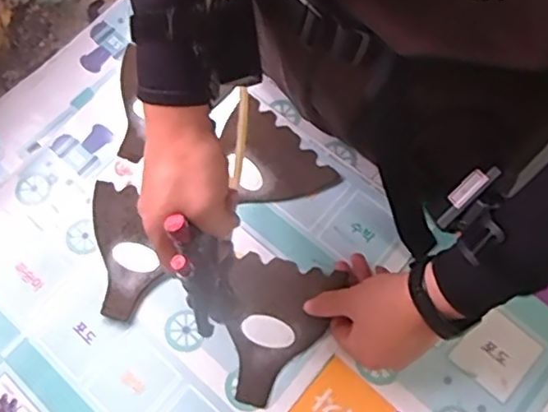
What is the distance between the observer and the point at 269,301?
602 mm

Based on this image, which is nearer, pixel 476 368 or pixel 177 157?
pixel 177 157

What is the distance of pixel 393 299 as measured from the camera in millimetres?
531

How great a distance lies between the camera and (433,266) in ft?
1.657

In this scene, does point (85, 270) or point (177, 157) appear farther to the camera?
point (85, 270)

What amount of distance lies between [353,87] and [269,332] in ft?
0.843

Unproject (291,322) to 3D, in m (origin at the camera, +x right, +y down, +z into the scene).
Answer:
(0.015, 0.109, 0.597)

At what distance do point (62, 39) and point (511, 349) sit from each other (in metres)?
0.582

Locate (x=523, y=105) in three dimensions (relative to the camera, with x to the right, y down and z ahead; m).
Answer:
(0.182, -0.075, 0.467)

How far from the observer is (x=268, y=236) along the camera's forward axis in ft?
2.047

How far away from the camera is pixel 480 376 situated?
1.935 ft

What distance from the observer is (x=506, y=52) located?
33.2 cm

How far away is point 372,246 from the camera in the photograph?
62.5 cm

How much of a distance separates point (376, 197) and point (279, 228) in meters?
0.106

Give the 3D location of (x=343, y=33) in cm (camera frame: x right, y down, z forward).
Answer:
(4.6, -11.6, 40.9)

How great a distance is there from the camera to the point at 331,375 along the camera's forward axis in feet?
1.913

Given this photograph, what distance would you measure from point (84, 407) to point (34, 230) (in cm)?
18.4

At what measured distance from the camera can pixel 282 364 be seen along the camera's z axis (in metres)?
0.582

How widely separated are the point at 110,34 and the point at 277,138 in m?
0.246

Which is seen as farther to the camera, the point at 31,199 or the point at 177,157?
the point at 31,199

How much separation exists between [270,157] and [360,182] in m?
0.097
